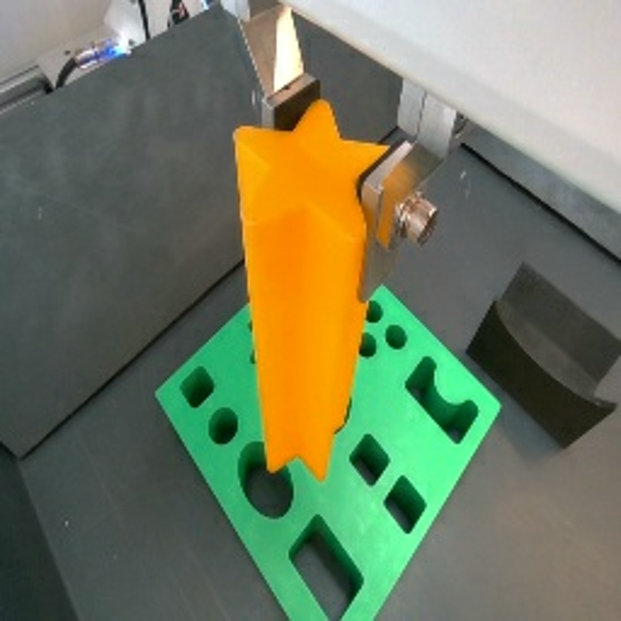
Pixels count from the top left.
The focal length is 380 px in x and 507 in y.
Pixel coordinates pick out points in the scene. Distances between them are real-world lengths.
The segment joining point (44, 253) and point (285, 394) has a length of 31.2 cm.
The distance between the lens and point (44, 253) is 36.1 cm.
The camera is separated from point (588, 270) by 49.2 cm.
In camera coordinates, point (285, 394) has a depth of 17.4 cm.
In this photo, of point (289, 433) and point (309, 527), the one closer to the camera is point (289, 433).
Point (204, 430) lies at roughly 33.8 cm from the camera.
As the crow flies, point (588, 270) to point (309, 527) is 44.3 cm.
